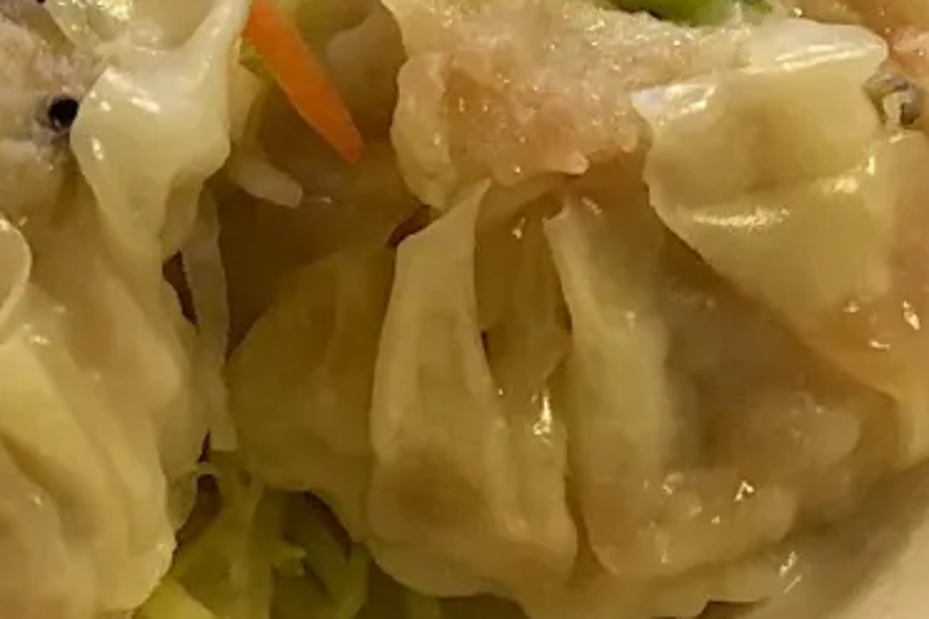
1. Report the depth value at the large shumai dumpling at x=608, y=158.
22.9 centimeters
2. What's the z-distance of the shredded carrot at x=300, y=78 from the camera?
23.5 centimeters
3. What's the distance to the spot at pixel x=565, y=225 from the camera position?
23.0 centimeters
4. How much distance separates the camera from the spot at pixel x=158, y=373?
22.7 centimeters
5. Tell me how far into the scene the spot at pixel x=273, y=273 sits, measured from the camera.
23.8 centimeters
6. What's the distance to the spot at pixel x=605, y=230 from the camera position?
23.0 centimeters
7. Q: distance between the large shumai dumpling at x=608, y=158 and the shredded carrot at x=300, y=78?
2.2 centimeters
